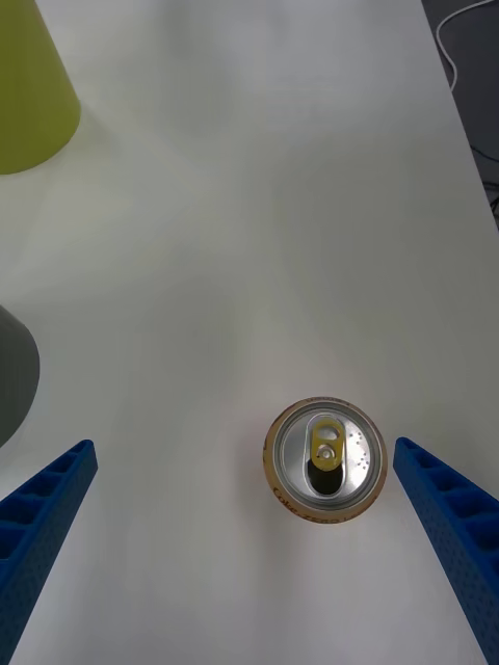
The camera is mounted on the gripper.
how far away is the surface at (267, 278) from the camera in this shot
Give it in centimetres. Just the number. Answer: 38.9
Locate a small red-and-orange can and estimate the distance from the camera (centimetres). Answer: (325, 462), 20.4 centimetres
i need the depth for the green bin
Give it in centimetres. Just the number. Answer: 42.1
